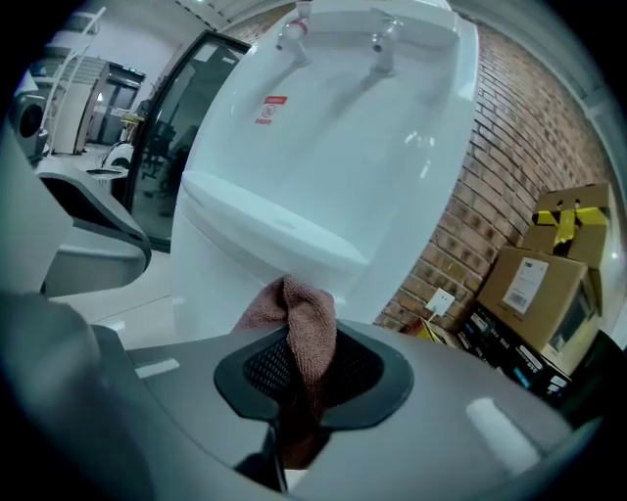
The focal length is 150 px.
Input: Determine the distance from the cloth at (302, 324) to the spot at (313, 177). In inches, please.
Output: 4.7
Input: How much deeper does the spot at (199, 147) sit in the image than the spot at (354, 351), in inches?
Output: 3.1
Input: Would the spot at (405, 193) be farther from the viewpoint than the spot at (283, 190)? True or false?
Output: False.
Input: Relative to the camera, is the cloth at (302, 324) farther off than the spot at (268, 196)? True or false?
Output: False.
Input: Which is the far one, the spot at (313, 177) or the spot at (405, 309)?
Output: spot at (405, 309)
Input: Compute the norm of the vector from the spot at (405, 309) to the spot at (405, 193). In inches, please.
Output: 21.3
